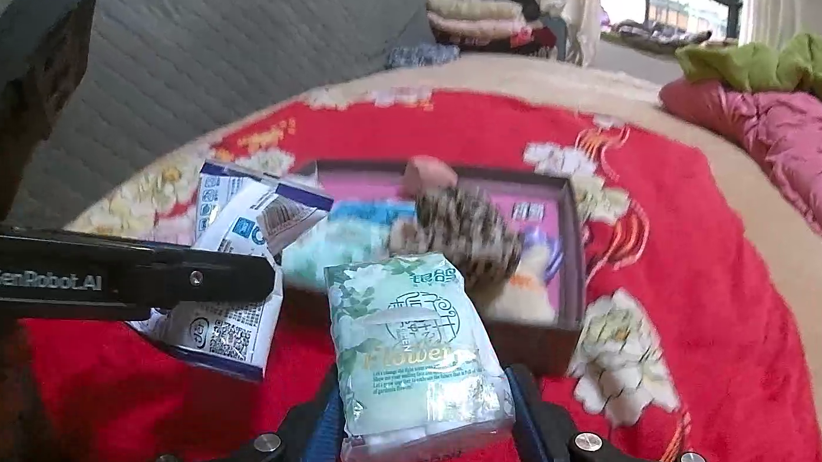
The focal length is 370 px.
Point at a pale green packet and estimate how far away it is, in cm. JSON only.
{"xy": [423, 382], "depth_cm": 10.1}
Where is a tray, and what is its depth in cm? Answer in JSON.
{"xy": [544, 347], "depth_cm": 18.7}
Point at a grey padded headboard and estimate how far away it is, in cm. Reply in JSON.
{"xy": [210, 29], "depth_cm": 57.6}
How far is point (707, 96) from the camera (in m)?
0.67
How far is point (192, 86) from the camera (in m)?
0.59
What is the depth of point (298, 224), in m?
0.16
